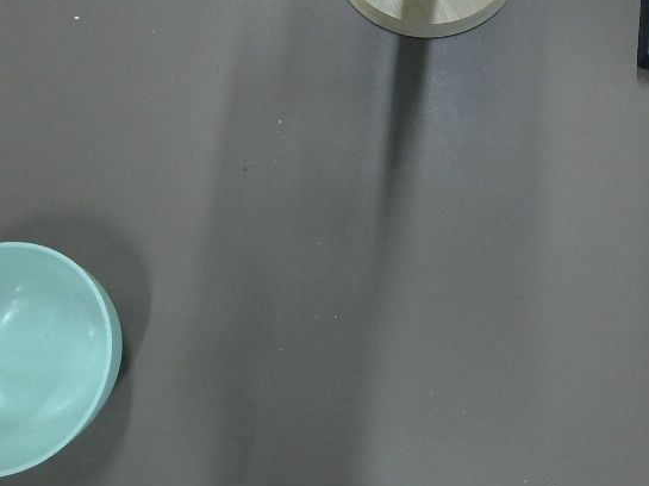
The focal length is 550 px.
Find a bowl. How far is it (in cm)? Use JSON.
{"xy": [60, 323], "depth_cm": 37.6}
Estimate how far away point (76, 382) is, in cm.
36.8
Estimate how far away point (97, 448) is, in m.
0.365
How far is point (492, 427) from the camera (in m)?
0.368
